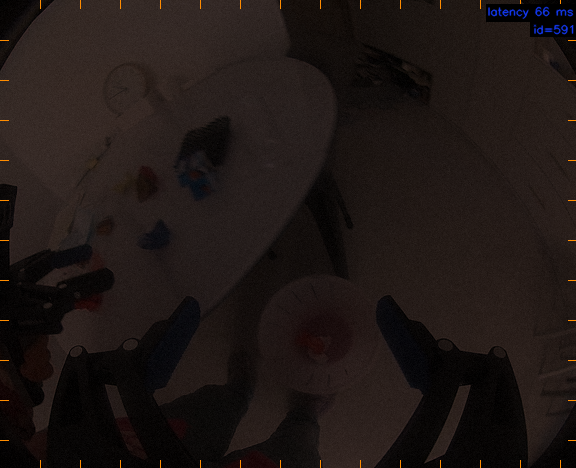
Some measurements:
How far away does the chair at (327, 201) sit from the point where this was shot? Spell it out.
Forty-eight centimetres.
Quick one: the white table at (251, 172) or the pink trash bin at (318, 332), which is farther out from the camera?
The pink trash bin.
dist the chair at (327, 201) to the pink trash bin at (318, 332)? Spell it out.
Thirty-seven centimetres.
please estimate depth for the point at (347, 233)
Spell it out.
One hundred four centimetres.
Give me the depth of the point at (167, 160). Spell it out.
Forty-four centimetres.
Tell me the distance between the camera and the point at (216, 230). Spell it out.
Thirty centimetres.
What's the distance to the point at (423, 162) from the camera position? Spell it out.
One hundred thirteen centimetres.
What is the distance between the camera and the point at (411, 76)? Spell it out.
One hundred thirty-two centimetres.
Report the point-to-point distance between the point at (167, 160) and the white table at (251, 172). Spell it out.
Twenty-five centimetres.
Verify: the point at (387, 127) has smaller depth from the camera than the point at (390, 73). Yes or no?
Yes.
